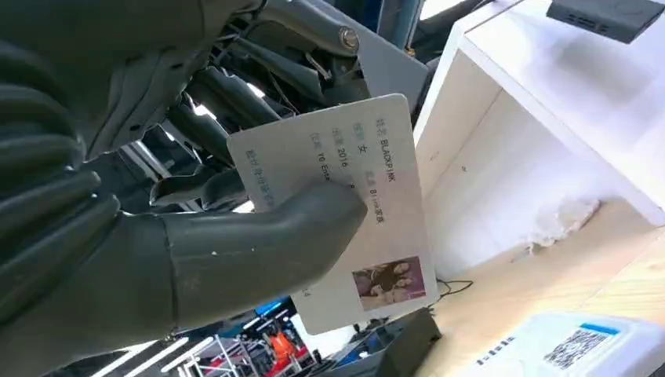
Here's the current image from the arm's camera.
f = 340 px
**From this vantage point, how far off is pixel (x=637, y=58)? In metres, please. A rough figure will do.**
0.30

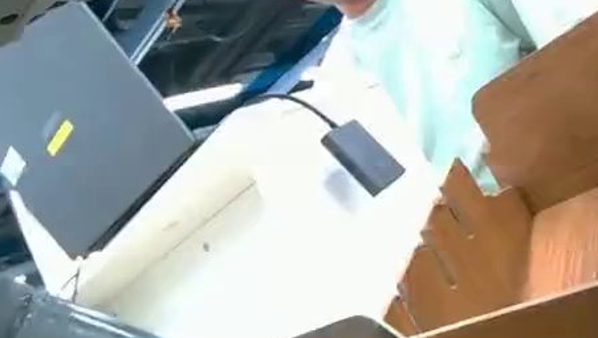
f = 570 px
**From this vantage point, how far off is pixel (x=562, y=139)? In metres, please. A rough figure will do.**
0.22

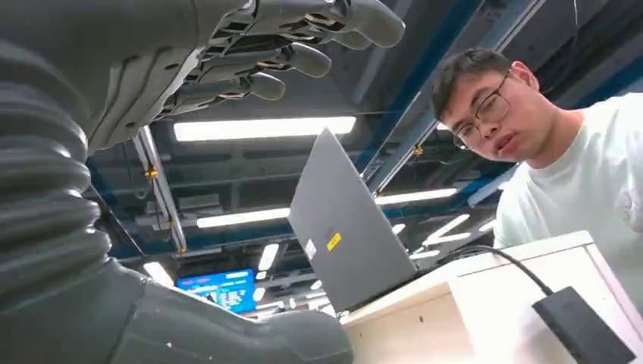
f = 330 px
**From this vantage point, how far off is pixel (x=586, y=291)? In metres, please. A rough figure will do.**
0.34

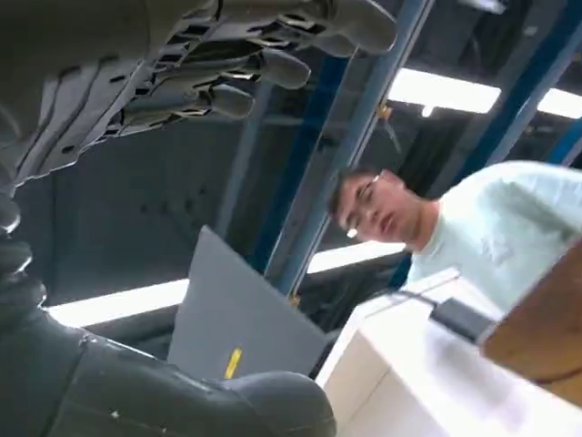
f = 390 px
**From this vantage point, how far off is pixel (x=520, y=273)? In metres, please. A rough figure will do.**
0.68

